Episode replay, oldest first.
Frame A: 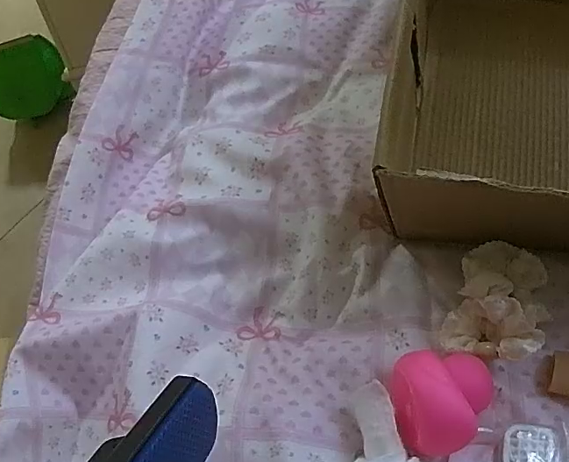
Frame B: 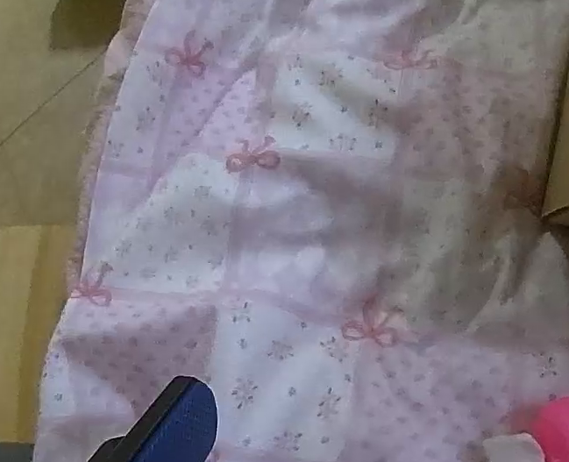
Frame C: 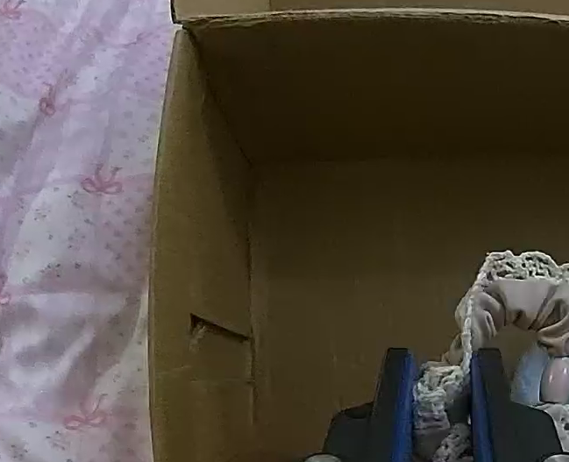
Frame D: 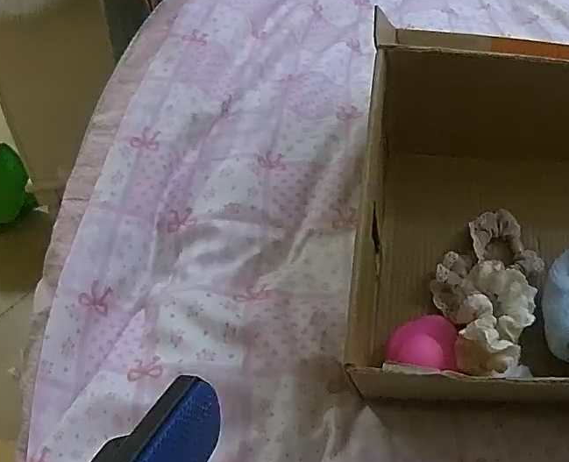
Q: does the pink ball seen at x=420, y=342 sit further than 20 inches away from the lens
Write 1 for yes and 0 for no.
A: 0
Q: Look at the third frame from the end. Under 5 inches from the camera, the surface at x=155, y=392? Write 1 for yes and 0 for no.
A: 0
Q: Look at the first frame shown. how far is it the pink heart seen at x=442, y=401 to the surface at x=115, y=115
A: 10.8 inches
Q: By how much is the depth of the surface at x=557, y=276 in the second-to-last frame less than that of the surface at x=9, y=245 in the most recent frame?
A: 39.4 inches
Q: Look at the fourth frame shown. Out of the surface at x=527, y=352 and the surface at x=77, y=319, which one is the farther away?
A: The surface at x=77, y=319
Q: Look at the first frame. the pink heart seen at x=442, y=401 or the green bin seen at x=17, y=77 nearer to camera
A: The pink heart
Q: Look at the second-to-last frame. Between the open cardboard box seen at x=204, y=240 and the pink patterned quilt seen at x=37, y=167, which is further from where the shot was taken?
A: The pink patterned quilt
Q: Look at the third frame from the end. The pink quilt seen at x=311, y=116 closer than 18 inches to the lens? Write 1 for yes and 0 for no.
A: 1
